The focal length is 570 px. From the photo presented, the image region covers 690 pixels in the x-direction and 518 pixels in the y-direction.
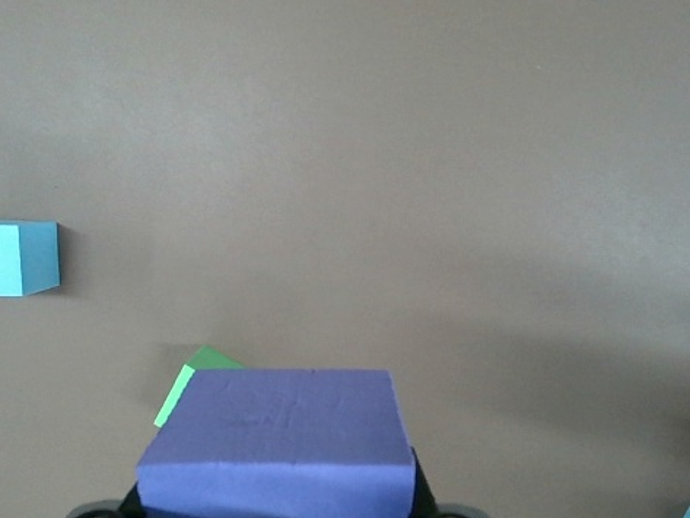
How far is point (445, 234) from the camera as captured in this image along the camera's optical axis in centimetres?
50.0

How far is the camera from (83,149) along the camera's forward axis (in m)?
0.496

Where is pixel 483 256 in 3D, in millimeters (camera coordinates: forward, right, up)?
(502, 121, 2)

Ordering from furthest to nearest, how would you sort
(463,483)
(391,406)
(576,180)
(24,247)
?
(463,483)
(576,180)
(24,247)
(391,406)

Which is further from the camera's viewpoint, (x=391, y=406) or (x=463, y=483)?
(x=463, y=483)

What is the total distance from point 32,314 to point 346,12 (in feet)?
1.286

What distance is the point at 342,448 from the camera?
0.388 ft

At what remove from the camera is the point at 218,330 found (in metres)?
0.513

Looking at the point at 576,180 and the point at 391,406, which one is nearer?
the point at 391,406

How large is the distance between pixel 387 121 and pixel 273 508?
1.366 ft

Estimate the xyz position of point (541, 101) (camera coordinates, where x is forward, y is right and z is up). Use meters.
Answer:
(0.487, 0.166, 0.133)

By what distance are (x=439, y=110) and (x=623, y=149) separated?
0.159m

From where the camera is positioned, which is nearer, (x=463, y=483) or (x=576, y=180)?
(x=576, y=180)

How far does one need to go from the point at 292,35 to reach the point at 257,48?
0.032 m

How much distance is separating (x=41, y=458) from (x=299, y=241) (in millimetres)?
331

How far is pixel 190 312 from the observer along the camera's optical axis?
51.1 cm

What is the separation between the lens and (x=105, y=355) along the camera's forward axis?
1.696 ft

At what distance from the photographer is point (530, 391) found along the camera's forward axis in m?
0.514

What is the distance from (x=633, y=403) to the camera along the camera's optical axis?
0.514 m

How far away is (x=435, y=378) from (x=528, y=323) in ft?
0.317

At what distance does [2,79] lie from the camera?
49.0cm

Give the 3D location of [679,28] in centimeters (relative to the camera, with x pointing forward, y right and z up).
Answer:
(47.9, 27.4, 18.9)

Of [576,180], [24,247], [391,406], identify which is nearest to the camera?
[391,406]
